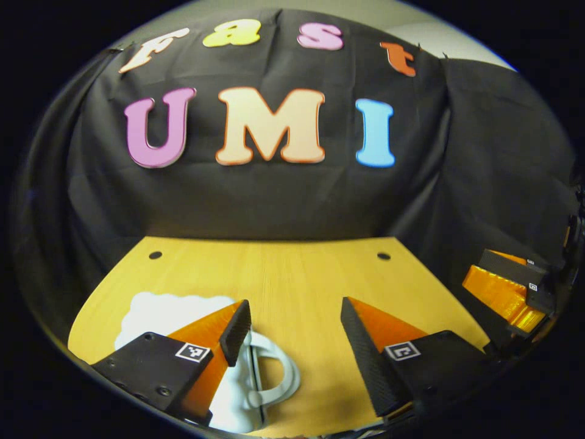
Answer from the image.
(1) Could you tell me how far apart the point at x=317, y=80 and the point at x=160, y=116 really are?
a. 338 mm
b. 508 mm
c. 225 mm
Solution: b
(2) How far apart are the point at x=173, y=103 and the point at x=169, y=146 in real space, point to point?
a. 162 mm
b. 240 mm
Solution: a
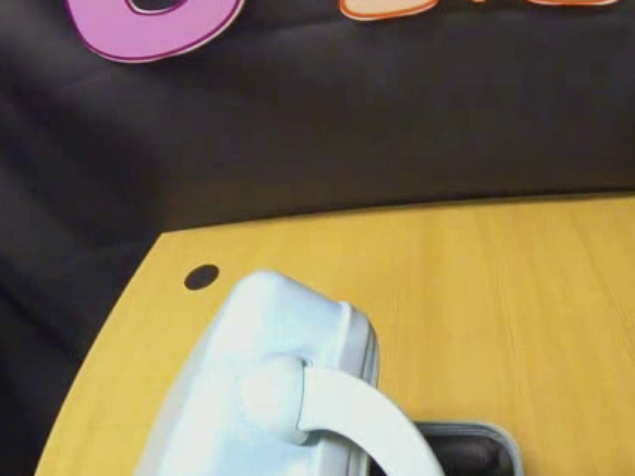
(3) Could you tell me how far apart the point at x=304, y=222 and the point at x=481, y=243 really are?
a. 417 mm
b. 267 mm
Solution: b
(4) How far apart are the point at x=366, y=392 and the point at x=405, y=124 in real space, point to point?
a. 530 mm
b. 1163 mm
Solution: a
